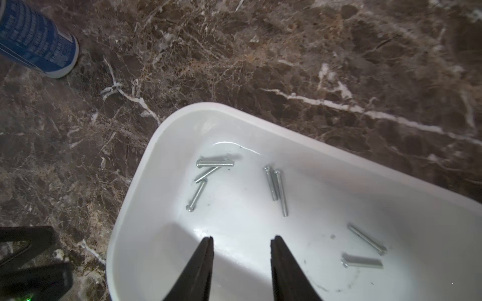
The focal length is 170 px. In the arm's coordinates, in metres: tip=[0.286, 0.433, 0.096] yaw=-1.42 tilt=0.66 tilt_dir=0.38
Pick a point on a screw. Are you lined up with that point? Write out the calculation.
Screw: pixel (189, 207)
Where the gripper would land if lowered straight down: (253, 218)
Offset right in the picture ≈ -0.066 m
Offset up in the picture ≈ 0.009 m
Picture right, in the arm's axes = (cos(yaw), sin(yaw)) = (cos(-1.42), sin(-1.42)) = (0.150, -0.989)
Picture up, in the arm's axes = (-sin(yaw), cos(yaw)) = (0.989, 0.150)
Move = offset right · picture right + offset up · picture up = -0.066 · (0.150, -0.989) + 0.009 · (0.989, 0.150) = (-0.001, 0.067) m
New position = tip + move = (0.286, 0.433) + (-0.001, 0.067) = (0.285, 0.500) m
Distance to move = √((-0.001)² + 0.067²) = 0.067 m
Lined up (within 0.02 m)? 0.067 ≥ 0.02, so no
